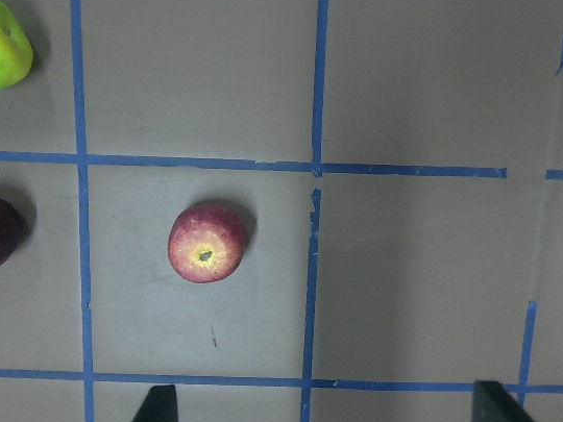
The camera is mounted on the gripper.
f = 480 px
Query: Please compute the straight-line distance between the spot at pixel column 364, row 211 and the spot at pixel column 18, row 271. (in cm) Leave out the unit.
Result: 37.3
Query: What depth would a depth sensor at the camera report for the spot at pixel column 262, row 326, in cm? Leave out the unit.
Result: 52.4
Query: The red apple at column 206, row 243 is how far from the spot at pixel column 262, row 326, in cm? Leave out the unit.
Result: 13.3
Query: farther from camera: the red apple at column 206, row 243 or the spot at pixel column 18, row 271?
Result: spot at pixel column 18, row 271
